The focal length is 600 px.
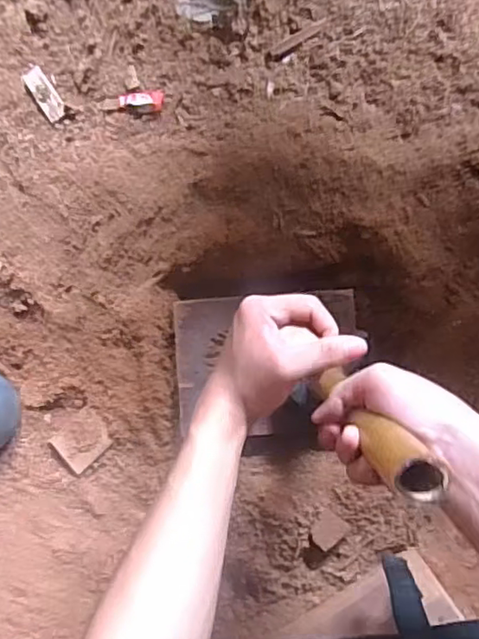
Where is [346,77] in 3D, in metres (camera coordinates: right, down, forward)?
(0.106, -0.241, 0.630)

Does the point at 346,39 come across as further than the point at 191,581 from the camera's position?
Yes

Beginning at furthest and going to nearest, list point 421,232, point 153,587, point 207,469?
1. point 421,232
2. point 207,469
3. point 153,587

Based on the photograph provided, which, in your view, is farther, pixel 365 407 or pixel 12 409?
pixel 12 409

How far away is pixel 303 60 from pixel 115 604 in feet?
1.786

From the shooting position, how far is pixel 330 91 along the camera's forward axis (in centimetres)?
63.1

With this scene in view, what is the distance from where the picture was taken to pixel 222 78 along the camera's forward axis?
63.6 centimetres

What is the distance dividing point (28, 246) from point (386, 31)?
0.431 metres

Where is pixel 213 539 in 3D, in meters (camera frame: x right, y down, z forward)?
(-0.016, 0.134, 0.351)

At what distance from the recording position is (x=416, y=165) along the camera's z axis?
1.991ft

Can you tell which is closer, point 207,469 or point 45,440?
point 207,469

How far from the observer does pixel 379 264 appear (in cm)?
60.6

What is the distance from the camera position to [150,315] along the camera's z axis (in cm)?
61.4

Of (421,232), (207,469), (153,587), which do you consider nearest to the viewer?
(153,587)

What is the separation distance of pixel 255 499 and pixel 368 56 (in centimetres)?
46.0

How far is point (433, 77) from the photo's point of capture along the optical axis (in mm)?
621

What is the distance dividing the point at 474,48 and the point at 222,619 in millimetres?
637

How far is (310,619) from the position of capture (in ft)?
2.013

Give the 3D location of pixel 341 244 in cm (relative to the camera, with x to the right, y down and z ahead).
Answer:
(10.1, -7.2, 60.9)

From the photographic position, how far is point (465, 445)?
1.082 feet

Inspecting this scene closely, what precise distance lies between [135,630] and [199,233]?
1.289 ft

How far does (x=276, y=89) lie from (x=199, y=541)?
0.469 metres

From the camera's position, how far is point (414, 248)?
0.599 meters
